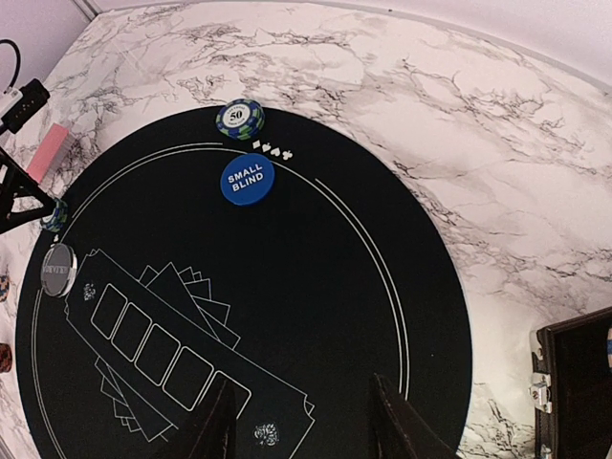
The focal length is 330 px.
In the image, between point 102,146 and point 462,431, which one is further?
point 102,146

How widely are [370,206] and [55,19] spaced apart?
0.753 metres

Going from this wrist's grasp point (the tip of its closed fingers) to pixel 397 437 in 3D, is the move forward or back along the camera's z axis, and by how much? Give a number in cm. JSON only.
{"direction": "back", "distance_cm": 3.1}

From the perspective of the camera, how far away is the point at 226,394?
86 mm

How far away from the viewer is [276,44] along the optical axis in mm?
333

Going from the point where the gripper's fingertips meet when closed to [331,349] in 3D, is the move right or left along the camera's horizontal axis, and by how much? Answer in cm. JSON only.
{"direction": "right", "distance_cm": 2.2}

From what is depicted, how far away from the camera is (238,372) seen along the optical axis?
229mm

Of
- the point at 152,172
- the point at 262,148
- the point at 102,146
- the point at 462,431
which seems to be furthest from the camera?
the point at 102,146

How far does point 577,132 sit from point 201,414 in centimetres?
35.4

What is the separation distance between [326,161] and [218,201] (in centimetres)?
9.8

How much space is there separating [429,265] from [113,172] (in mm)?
329

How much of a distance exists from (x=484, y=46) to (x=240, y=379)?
1.287ft

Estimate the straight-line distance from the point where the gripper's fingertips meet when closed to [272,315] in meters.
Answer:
0.146

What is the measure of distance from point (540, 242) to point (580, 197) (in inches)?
2.54

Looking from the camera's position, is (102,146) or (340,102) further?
(102,146)

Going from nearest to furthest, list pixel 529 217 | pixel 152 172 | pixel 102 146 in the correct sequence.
pixel 529 217 → pixel 152 172 → pixel 102 146

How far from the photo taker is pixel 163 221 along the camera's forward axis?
28.6 cm

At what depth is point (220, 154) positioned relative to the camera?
29.5cm

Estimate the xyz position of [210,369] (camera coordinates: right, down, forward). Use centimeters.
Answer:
(-6.7, 11.0, 23.4)

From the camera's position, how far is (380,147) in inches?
10.38

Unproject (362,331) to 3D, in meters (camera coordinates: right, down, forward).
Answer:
(0.045, 0.072, 0.220)

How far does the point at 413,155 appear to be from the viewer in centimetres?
25.5

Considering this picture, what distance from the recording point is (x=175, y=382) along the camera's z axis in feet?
0.777

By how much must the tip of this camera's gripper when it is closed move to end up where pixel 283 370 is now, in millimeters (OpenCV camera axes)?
(-12, 51, 129)

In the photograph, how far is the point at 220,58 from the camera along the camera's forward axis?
347 millimetres

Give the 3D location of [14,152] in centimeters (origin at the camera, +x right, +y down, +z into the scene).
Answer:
(-50.1, -13.2, 42.3)
